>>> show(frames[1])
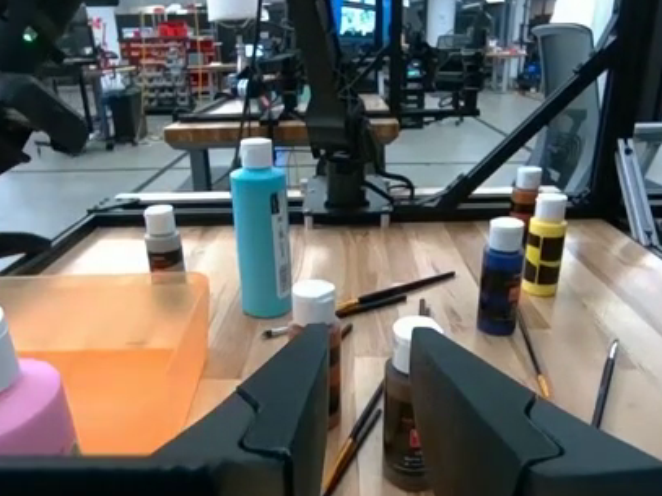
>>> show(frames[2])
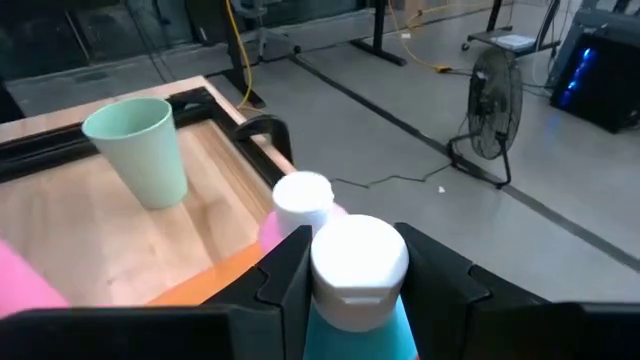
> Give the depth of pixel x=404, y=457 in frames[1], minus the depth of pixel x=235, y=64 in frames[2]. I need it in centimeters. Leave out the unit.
-216.3
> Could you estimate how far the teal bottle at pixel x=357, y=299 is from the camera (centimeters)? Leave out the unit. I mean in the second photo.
8.4
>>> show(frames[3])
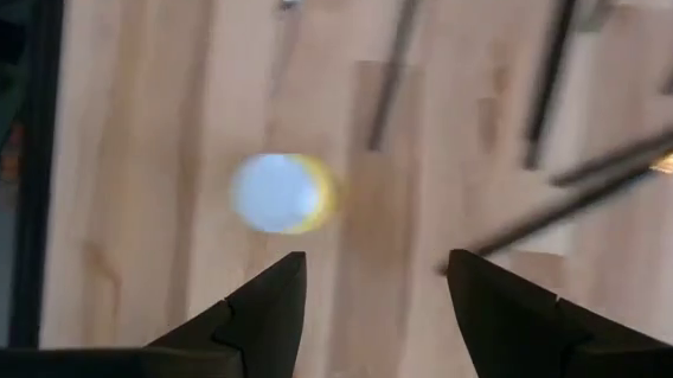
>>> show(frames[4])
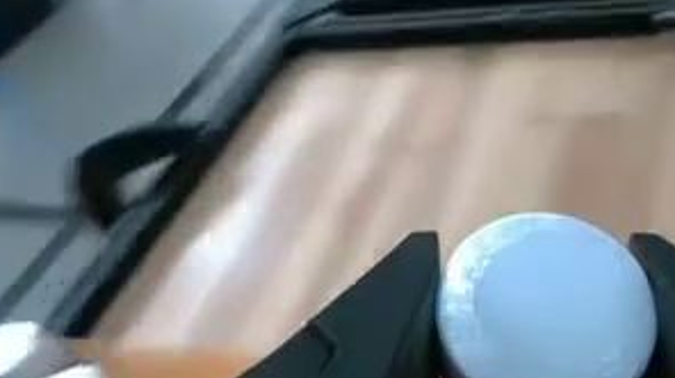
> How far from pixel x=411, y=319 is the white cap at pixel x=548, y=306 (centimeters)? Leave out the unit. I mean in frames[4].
1.7
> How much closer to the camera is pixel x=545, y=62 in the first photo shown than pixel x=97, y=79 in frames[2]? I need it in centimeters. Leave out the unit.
138.8
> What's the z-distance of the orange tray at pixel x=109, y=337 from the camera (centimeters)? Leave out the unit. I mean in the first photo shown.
41.7
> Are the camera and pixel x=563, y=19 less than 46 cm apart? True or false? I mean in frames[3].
True.
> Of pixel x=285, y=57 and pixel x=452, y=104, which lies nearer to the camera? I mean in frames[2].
pixel x=452, y=104
